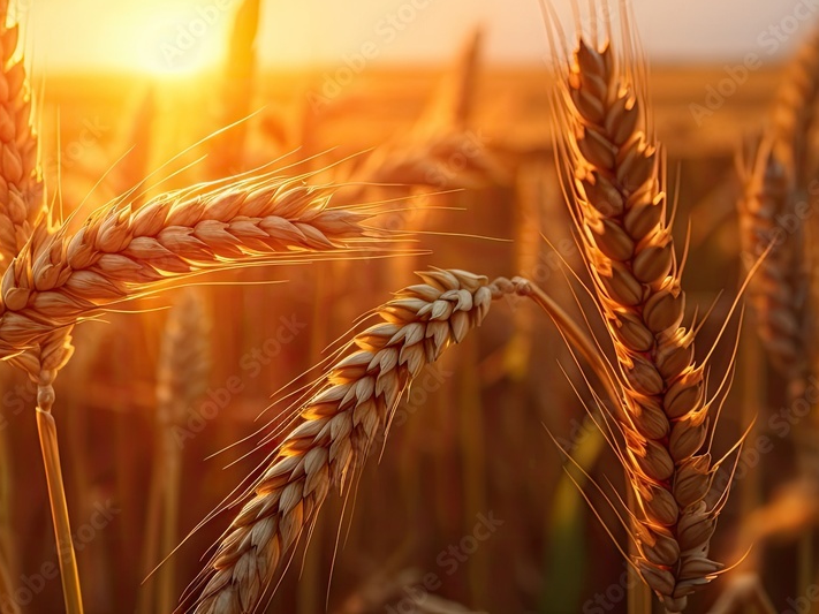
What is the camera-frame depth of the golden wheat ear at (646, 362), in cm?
22.2
